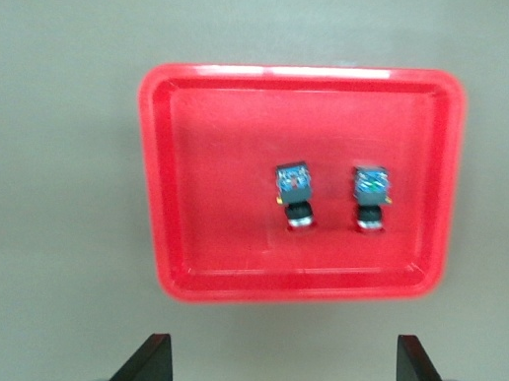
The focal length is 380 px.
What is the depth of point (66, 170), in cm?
40.7
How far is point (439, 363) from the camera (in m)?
0.524
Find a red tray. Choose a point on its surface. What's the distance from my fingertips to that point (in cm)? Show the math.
Where the fingertips would meet: at (285, 343), depth: about 16.4 cm
Red tray: at (220, 125), depth: about 40.5 cm
Forward = object depth - fingertip depth = 40.5 - 16.4 = 24.1 cm
Right of the fingertips: about -8.4 cm
Down from the fingertips: about -14.1 cm
Straight-line distance = sqrt(forward^2 + right^2 + down^2) = sqrt(24.1^2 + (-8.4)^2 + (-14.1)^2) = 29.2 cm
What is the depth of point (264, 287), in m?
0.449
